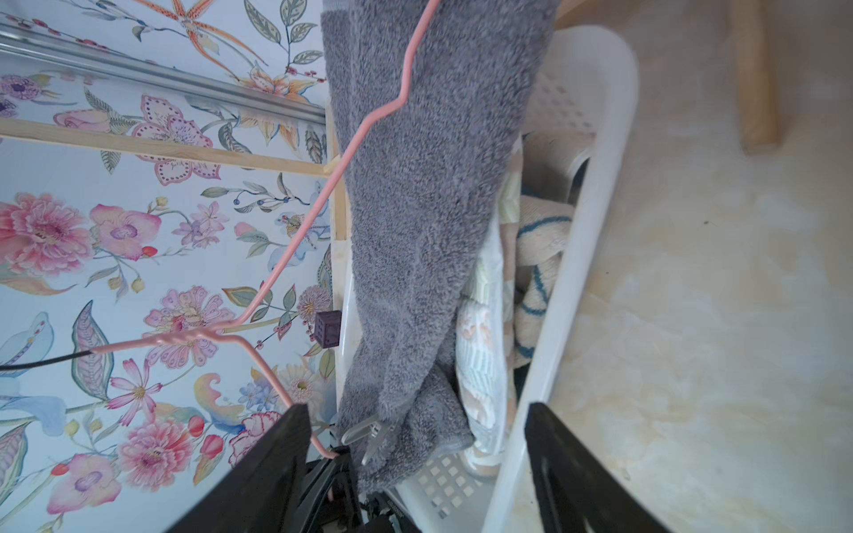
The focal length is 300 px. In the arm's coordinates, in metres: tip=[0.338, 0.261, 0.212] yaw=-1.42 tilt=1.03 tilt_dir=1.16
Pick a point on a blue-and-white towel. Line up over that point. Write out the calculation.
Blue-and-white towel: pixel (540, 259)
Where the gripper would land: (649, 336)
Gap right in the picture ≈ -0.032 m
Gap up in the picture ≈ 0.050 m
Picture right, in the arm's axes = (cos(yaw), sin(yaw)) = (cos(-1.42), sin(-1.42)) = (0.150, -0.989)
Picture up, in the arm's axes = (-sin(yaw), cos(yaw)) = (0.989, 0.150)
Move = gap right × picture right + gap up × picture up = -0.032 × (0.150, -0.989) + 0.050 × (0.989, 0.150) = (0.045, 0.039) m
Goal = tip + move = (0.338, 0.261) + (0.045, 0.039) = (0.383, 0.300) m
Distance to move = √(0.045² + 0.039²) = 0.060 m
Lined up before moving (within 0.02 m)? 0.060 ≥ 0.02, so no
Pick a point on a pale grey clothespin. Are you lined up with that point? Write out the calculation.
Pale grey clothespin: pixel (368, 431)
Where the gripper would land: (649, 336)
Gap right in the picture ≈ -0.154 m
Gap up in the picture ≈ -0.088 m
Picture right, in the arm's axes = (cos(yaw), sin(yaw)) = (cos(-1.42), sin(-1.42)) = (0.150, -0.989)
Picture up, in the arm's axes = (-sin(yaw), cos(yaw)) = (0.989, 0.150)
Move = gap right × picture right + gap up × picture up = -0.154 × (0.150, -0.989) + (-0.088) × (0.989, 0.150) = (-0.110, 0.139) m
Goal = tip + move = (0.338, 0.261) + (-0.110, 0.139) = (0.228, 0.400) m
Distance to move = √((-0.110)² + 0.139²) = 0.177 m
Lined up (within 0.02 m)? 0.177 ≥ 0.02, so no
